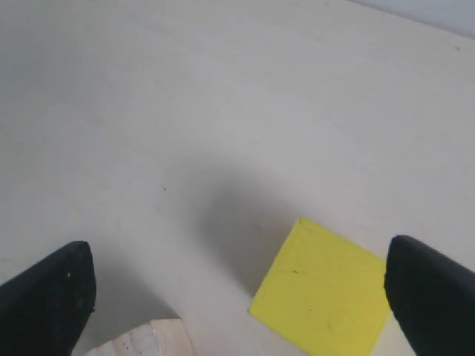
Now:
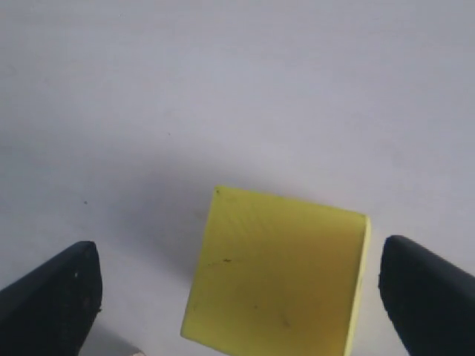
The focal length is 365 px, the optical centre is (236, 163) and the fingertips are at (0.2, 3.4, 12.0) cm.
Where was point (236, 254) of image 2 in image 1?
[303, 269]
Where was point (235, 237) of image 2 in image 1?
[305, 257]
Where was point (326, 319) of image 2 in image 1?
[360, 330]
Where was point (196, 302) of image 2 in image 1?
[264, 293]
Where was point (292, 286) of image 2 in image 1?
[340, 302]
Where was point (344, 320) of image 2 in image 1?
[372, 334]
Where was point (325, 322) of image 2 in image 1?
[359, 332]
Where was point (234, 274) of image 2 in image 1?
[299, 283]
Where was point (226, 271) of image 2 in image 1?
[293, 279]
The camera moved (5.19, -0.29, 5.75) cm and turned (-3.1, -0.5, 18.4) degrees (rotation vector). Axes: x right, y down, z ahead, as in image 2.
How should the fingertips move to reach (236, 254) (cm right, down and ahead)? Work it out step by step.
Same point in image 1: (303, 269)
Lens distortion: small
Corrected for the turn = (303, 269) rotated by (3.1, 0.5, -18.4) degrees = (332, 222)
Parallax in x = 332 − 236 = 96 px
Pixels from centre = 332 − 236 = 96 px
Depth = (focal length × move right − pixels from centre × move ahead) / parallax = (365 × 5.19 − 96 × 5.75) / 96 = (1894.35 − 552) / 96 = 1342.35 / 96 = 14.0 cm
Right of the camera = (x − centre x) × depth / focal length = (236 − 236) × 14.0 / 365 = 0.0 cm
Down from the camera = (y − centre y) × depth / focal length = (254 − 163) × 14.0 / 365 = 3.5 cm
Offset = (right, down, depth) − fingertips = (0.0, 3.5, 14.0) − (0.2, 3.4, 12.0) = (-0.2, 0.1, 2.0) cm
Between the fingers? no
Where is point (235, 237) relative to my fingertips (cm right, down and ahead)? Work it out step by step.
Same point in image 1: (305, 257)
Lens distortion: small
Corrected for the turn = (305, 257) rotated by (3.1, 0.5, -18.4) degrees = (330, 210)
Parallax in x = 330 − 235 = 95 px
Pixels from centre = 330 − 236 = 94 px
Depth = (focal length × move right − pixels from centre × move ahead) / parallax = (365 × 5.19 − 94 × 5.75) / 95 = (1894.35 − 540.5) / 95 = 1353.85 / 95 = 14.3 cm
Right of the camera = (x − centre x) × depth / focal length = (235 − 236) × 14.3 / 365 = 0.0 cm
Down from the camera = (y − centre y) × depth / focal length = (237 − 163) × 14.3 / 365 = 2.9 cm
Offset = (right, down, depth) − fingertips = (0.0, 2.9, 14.3) − (0.2, 3.4, 12.0) = (-0.2, -0.5, 2.3) cm
Between the fingers? no
